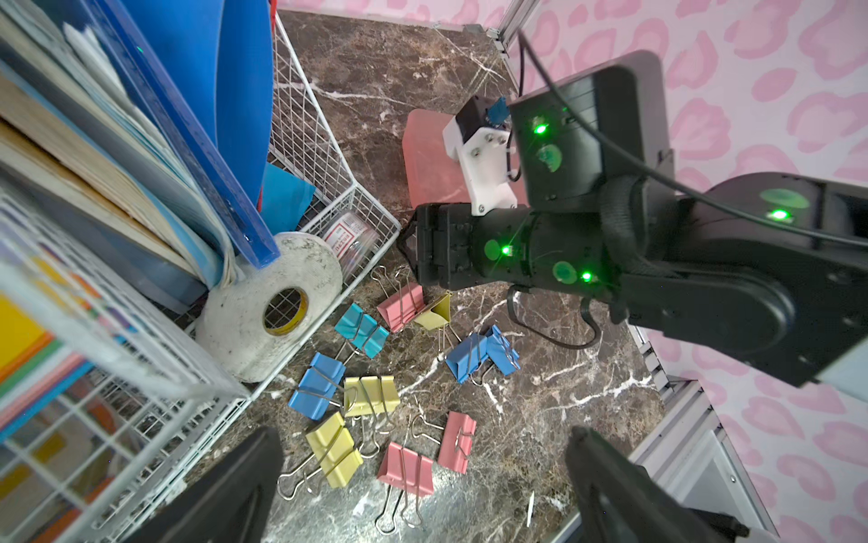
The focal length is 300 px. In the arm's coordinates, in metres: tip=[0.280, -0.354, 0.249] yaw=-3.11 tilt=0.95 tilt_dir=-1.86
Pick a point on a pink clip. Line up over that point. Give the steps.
Pink clip: at (408, 476)
Where the gripper would land: (329, 424)
Error right in the image: about 0.078 m
Error up in the image: about -0.043 m
Image right, in the arm's axes = (cos(yaw), sin(yaw)) = (cos(-3.11), sin(-3.11)) = (-1.000, -0.032)
Image up, in the arm's axes = (-sin(yaw), cos(yaw)) = (0.032, -1.000)
Move = error right * image right + error up * image up = 0.078 * (-1.000, -0.032) + (-0.043) * (0.032, -1.000) = (-0.079, 0.041) m
Target = tip + move = (0.280, -0.354) + (-0.079, 0.041) = (0.201, -0.313) m
Length of the move = sqrt((-0.079)^2 + 0.041^2) = 0.089 m
Lined up before moving (within 0.02 m)? 0.089 >= 0.02, so no
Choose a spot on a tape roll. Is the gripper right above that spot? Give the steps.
Tape roll: at (260, 313)
Where the gripper would land: (329, 424)
Error right in the image: about -0.068 m
Error up in the image: about 0.073 m
Image right, in the arm's axes = (cos(yaw), sin(yaw)) = (cos(-3.11), sin(-3.11)) = (-1.000, -0.032)
Image up, in the arm's axes = (-sin(yaw), cos(yaw)) = (0.032, -1.000)
Move = error right * image right + error up * image up = -0.068 * (-1.000, -0.032) + 0.073 * (0.032, -1.000) = (0.070, -0.071) m
Target = tip + move = (0.280, -0.354) + (0.070, -0.071) = (0.350, -0.425) m
Length of the move = sqrt(0.070^2 + (-0.071)^2) = 0.100 m
Lined up (within 0.02 m)? 0.100 >= 0.02, so no
